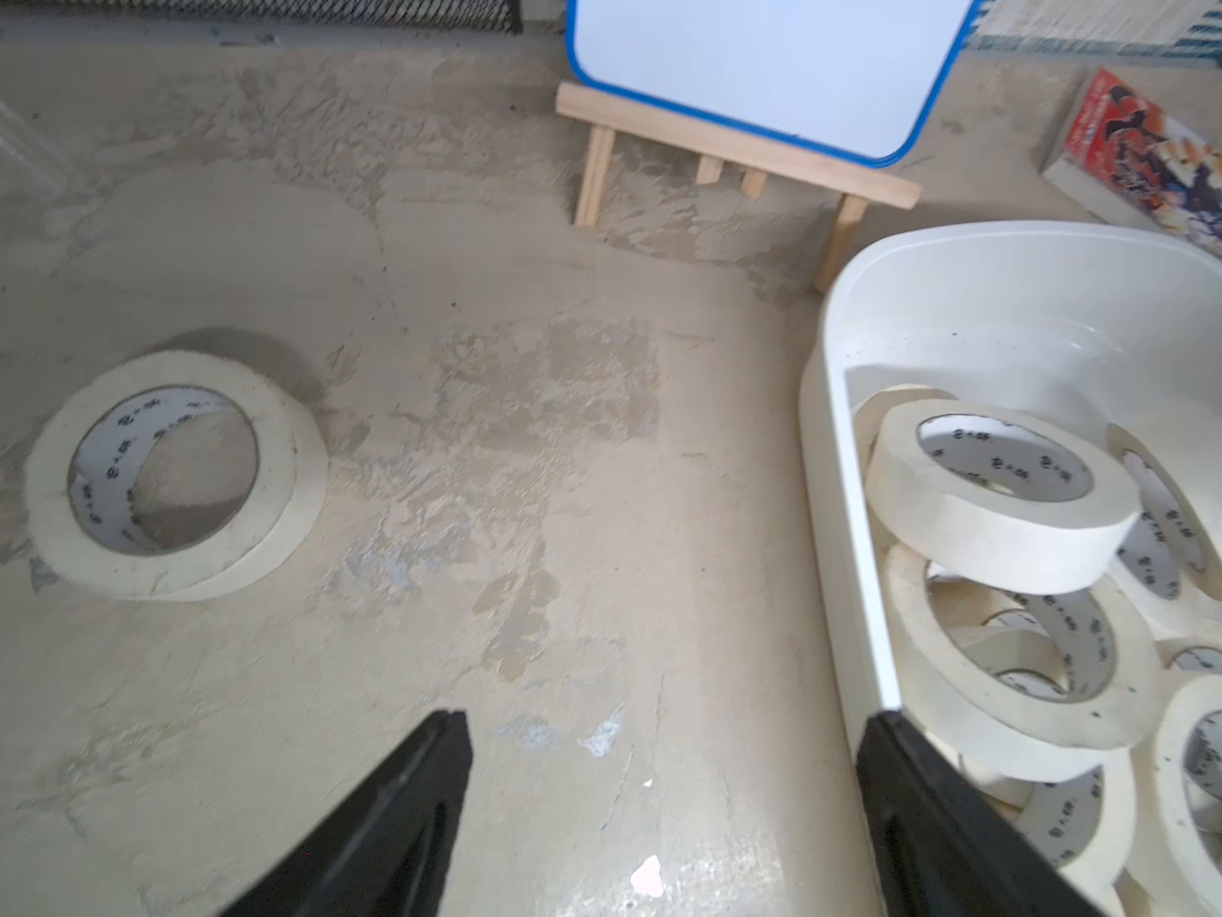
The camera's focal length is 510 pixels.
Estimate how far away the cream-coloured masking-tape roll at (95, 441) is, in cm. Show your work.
Physical size ≈ 11.4 cm
Edge pixels: (172, 600), (180, 351)
Apparent size = √((180 − 172)² + (600 − 351)²) = 249 px
Depth = focal length × physical size / apparent size = 510 × 11.4 / 249 = 23.3 cm
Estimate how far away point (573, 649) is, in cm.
28.9
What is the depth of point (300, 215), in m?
0.33
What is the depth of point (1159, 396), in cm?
39.3
